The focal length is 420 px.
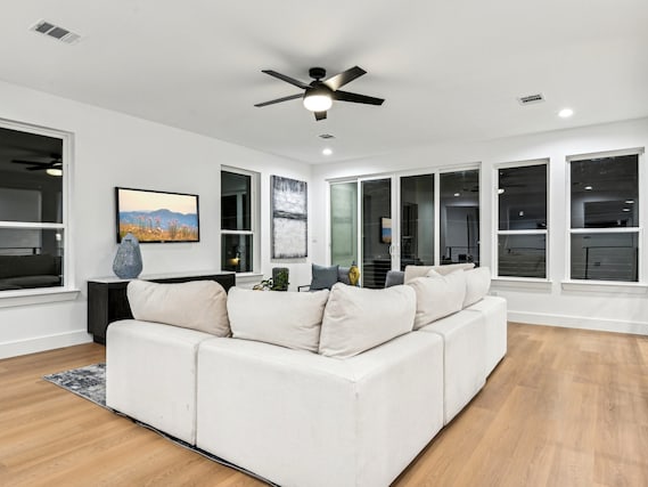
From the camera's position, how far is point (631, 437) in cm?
231

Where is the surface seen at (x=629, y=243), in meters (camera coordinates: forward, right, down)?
(5.12, 3.71, 0.00)

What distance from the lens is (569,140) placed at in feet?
17.5

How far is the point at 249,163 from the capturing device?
650 cm

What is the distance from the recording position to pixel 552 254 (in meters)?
5.45

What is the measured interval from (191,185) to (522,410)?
457 cm

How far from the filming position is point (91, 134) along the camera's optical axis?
4.54 meters

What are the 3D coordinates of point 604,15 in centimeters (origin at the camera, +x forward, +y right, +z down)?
(272, 181, -147)

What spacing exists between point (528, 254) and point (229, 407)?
16.5ft

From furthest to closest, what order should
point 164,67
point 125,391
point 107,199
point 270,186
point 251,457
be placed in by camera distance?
1. point 270,186
2. point 107,199
3. point 164,67
4. point 125,391
5. point 251,457

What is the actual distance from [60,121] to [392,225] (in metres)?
4.75

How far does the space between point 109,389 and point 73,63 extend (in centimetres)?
264

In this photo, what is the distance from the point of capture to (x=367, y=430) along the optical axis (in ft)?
5.24

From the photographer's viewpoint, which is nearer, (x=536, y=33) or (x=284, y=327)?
(x=284, y=327)

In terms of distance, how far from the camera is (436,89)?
404 cm

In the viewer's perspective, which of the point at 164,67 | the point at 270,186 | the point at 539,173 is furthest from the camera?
the point at 270,186

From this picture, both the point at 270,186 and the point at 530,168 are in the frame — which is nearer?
the point at 530,168

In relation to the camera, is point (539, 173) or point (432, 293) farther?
point (539, 173)

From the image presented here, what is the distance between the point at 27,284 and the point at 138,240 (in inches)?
45.4

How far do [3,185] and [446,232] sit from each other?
217 inches

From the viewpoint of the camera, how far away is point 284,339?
1.94m

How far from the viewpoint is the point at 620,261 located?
5.19 m

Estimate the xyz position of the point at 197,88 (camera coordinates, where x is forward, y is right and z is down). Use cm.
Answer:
(403, -120, -147)
